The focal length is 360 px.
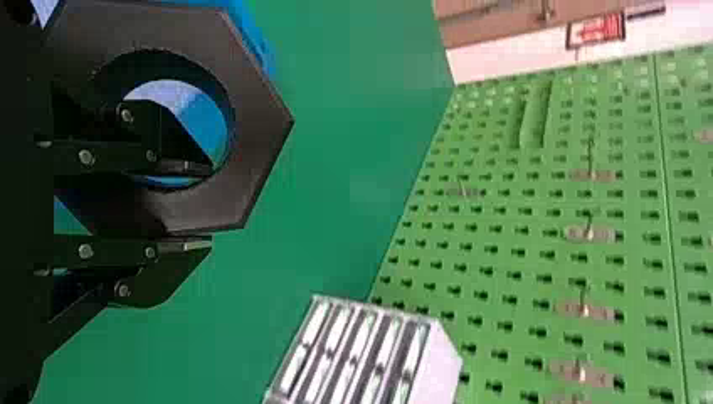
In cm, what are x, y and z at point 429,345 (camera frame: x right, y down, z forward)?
(9.4, 18.5, 47.6)

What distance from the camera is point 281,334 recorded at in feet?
1.813

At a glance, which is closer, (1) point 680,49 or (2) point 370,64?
(2) point 370,64

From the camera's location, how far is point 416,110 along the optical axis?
2.988 feet

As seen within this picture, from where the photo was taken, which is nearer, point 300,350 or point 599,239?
point 300,350

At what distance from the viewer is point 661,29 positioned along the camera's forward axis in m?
1.070

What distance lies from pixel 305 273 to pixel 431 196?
401 mm

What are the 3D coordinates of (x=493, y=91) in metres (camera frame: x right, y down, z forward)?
(0.392, -0.330, 1.049)

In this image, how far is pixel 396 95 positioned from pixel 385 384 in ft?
1.986

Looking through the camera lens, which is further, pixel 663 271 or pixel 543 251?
pixel 543 251

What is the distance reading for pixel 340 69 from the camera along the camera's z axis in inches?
25.74

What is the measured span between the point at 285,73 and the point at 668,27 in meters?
1.202

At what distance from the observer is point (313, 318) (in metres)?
0.566

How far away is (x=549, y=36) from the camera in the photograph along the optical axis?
1298 mm

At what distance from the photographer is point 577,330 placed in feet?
1.791

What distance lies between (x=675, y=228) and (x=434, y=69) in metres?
0.663

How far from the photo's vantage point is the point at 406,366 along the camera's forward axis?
45.5 centimetres
